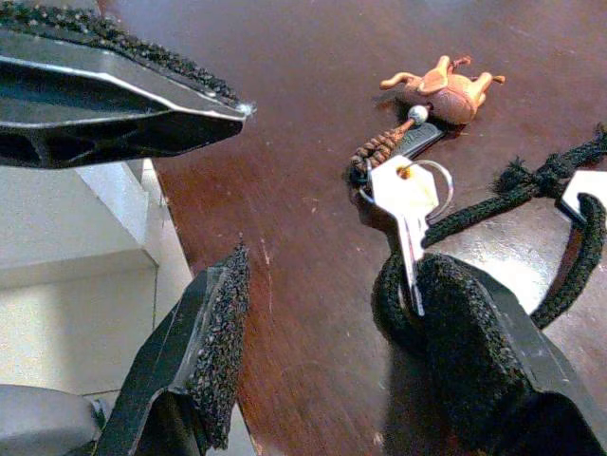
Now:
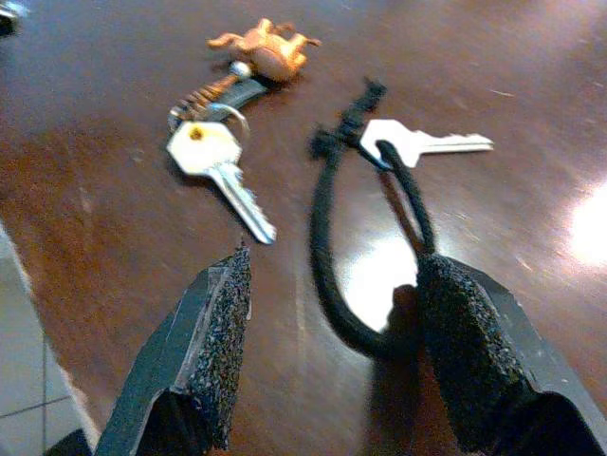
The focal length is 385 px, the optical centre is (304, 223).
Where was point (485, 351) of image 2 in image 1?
on the gripper
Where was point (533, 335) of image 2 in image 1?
on the gripper
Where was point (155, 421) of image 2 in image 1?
on the gripper
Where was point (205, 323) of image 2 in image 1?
on the gripper
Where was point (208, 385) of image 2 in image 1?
on the gripper
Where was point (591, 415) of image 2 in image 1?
on the gripper
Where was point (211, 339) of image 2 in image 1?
on the gripper
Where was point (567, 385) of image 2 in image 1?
on the gripper
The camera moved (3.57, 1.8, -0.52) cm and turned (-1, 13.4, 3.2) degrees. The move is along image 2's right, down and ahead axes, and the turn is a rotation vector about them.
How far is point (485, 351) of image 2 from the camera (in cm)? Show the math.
Same point in image 1: it moves with the camera, so can't triangulate
Depth ≈ 7.4 cm
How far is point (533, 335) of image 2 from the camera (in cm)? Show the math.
Same point in image 1: it moves with the camera, so can't triangulate
Depth ≈ 7.3 cm
